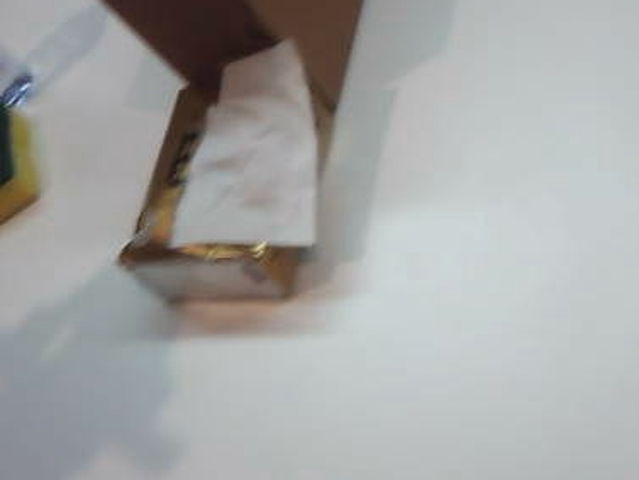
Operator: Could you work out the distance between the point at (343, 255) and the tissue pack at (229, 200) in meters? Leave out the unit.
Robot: 0.077
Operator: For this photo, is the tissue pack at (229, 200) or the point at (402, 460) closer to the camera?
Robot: point at (402, 460)
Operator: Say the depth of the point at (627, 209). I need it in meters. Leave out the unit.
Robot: 0.404
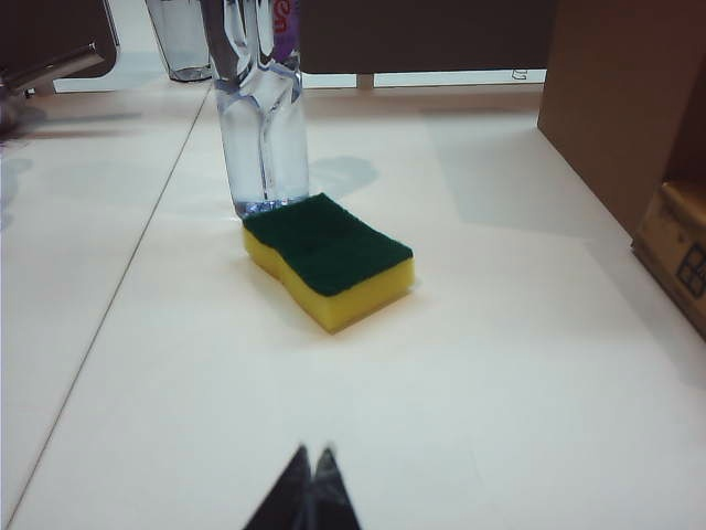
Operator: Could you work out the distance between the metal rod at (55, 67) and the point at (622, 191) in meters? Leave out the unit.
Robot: 0.543
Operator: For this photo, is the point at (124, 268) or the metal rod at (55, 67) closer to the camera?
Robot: point at (124, 268)
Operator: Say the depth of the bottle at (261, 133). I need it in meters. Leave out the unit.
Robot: 0.356
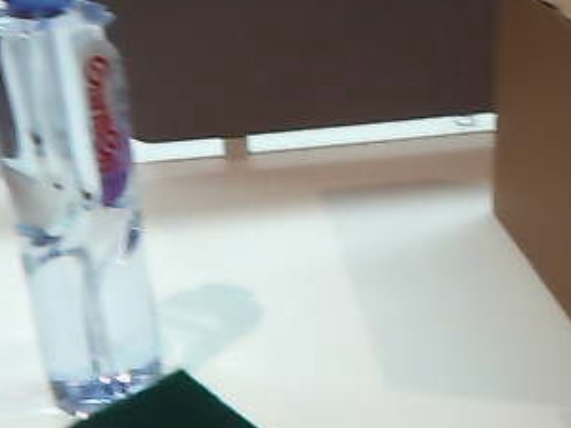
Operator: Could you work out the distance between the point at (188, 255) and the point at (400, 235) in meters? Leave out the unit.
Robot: 0.154
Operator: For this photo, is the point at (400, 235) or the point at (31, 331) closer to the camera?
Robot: point at (31, 331)
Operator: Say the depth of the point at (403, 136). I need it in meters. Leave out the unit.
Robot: 0.791
